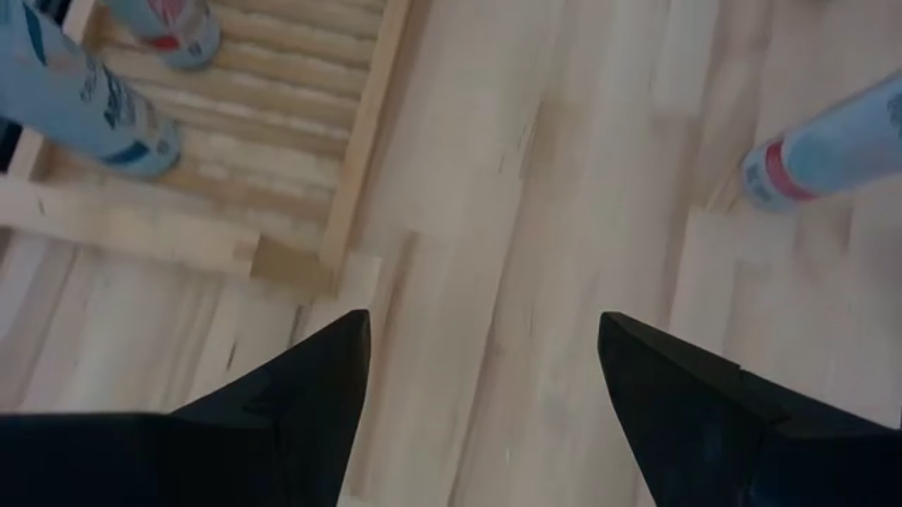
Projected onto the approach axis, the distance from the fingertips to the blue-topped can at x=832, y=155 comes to 208 mm.
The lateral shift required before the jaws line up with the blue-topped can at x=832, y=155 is 239 mm right.
